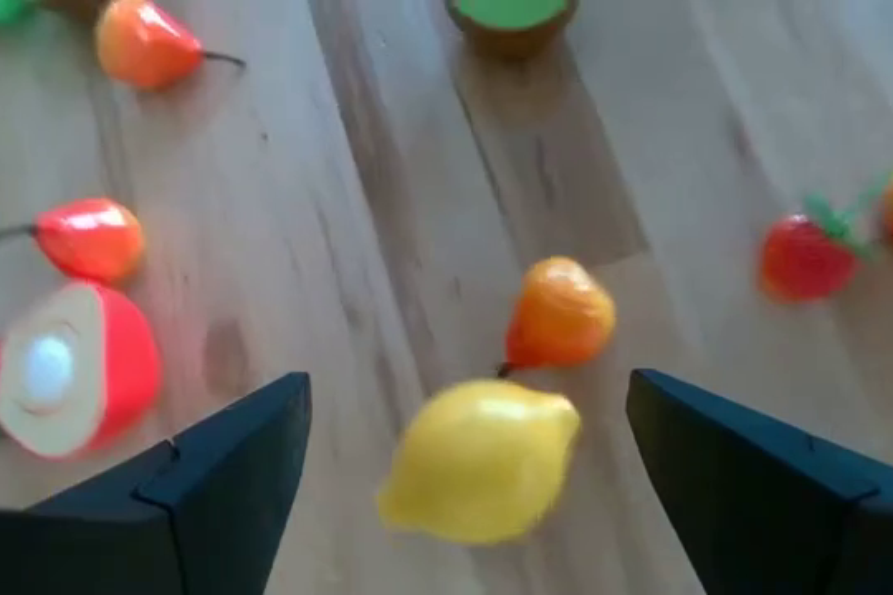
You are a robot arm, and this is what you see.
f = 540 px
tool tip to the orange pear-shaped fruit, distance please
55 mm

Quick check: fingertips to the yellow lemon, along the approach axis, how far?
17 mm

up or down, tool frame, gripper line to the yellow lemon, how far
30 mm down

